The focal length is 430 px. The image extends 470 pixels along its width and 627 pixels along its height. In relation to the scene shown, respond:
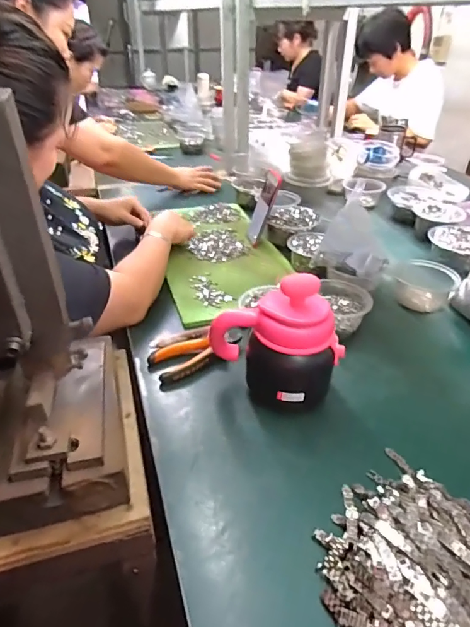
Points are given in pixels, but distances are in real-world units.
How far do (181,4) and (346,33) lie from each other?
1181mm

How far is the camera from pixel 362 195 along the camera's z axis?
1193mm

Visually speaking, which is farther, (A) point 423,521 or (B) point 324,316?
(B) point 324,316

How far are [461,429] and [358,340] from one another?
0.187m

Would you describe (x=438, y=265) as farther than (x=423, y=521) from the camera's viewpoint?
Yes

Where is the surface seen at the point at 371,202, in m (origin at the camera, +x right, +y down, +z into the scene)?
(0.372, -0.302, 1.183)

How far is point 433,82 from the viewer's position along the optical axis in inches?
68.44

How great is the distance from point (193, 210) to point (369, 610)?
3.202 ft

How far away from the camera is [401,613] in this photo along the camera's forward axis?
0.353m

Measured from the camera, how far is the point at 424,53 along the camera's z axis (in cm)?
202.5

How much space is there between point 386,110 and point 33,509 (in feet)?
6.729

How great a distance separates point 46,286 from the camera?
1.347 ft

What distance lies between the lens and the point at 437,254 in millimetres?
933

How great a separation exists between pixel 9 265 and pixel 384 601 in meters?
0.424

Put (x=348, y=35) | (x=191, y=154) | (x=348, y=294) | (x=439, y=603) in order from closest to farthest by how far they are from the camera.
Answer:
(x=439, y=603) → (x=348, y=294) → (x=348, y=35) → (x=191, y=154)

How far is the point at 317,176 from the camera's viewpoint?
1.212 m

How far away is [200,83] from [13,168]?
225.9 cm

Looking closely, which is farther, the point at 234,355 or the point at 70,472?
the point at 234,355

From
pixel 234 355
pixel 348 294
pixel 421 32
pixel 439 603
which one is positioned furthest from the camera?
pixel 421 32

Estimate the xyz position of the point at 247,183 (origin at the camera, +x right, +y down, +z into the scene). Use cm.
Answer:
(3.8, -38.4, 127.9)

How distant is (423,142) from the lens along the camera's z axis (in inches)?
69.56

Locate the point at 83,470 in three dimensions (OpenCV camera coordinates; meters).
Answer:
(-0.156, 0.162, 0.446)

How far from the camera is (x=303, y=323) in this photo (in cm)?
53.2
